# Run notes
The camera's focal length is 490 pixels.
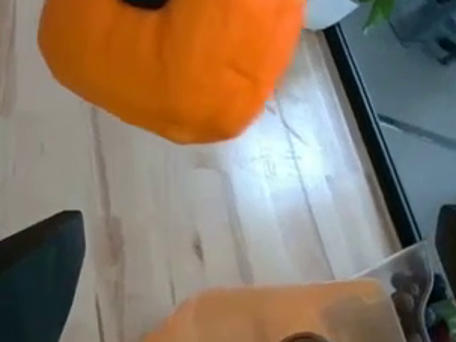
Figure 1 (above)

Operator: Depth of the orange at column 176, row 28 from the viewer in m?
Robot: 0.116
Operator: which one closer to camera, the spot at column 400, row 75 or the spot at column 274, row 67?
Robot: spot at column 274, row 67
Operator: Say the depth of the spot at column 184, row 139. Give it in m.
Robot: 0.138
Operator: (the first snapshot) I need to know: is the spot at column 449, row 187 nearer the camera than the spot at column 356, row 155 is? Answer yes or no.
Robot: No
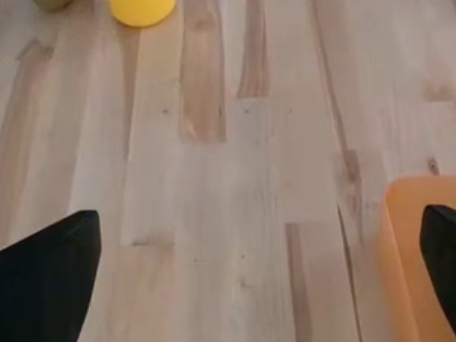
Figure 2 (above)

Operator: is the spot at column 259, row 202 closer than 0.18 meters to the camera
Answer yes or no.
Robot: No
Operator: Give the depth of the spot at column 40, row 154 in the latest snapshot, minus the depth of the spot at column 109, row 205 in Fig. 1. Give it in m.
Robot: 0.107
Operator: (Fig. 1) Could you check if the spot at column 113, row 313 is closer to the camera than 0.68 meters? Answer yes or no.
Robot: Yes
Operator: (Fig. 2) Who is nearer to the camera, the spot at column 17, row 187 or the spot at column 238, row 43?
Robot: spot at column 17, row 187
